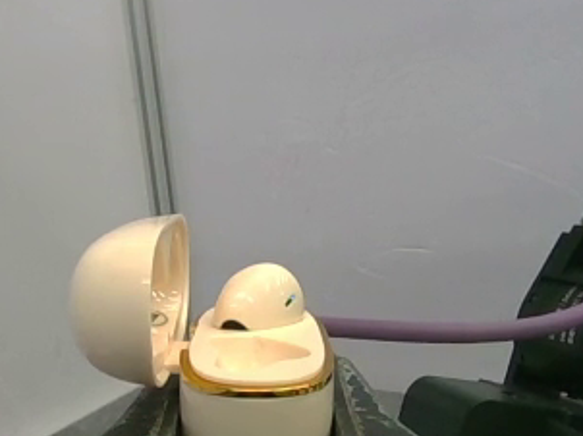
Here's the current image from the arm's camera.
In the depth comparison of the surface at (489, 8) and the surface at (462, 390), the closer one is the surface at (462, 390).
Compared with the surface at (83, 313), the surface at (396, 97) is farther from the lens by 775 mm.
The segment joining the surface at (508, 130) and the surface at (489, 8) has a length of 127 mm.
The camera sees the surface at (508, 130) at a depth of 821 mm.
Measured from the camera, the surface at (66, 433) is 872 mm away.
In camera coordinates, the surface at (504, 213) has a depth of 836 mm.
